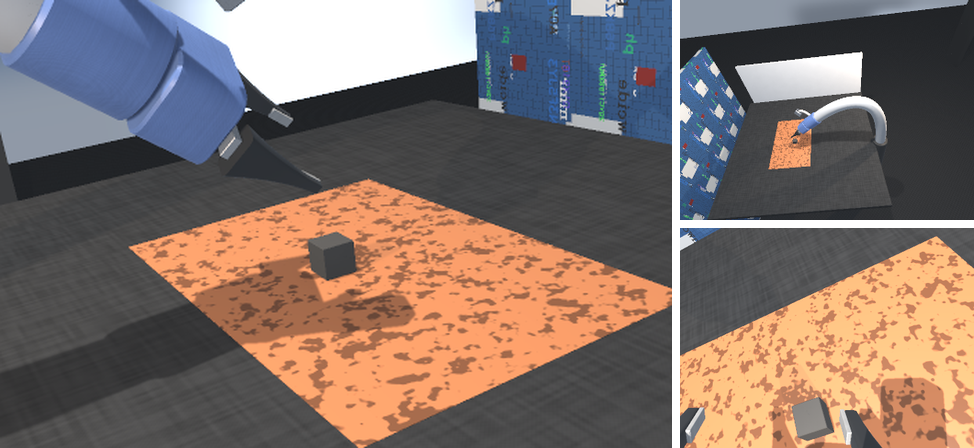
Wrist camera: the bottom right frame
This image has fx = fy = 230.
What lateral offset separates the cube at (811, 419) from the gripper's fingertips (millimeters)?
About 26 mm right.
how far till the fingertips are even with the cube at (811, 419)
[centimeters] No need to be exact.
Still 5 cm.
